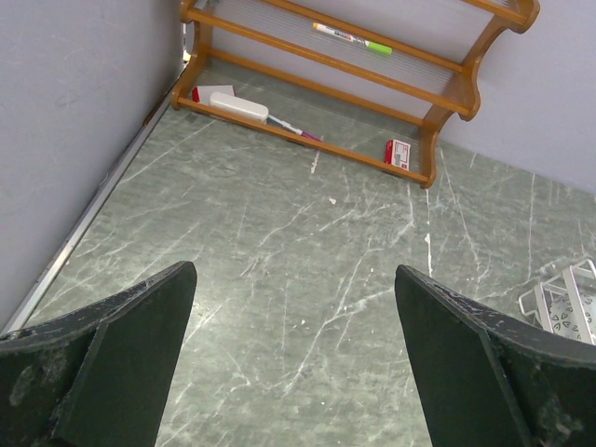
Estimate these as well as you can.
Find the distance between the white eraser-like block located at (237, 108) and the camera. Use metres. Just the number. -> 0.633
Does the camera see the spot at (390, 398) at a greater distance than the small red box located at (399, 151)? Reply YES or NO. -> NO
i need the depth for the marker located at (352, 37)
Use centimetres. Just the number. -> 62.9
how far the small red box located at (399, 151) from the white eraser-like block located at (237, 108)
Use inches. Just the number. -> 12.3
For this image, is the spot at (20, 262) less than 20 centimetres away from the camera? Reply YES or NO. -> NO
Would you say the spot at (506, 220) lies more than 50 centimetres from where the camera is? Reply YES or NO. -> YES
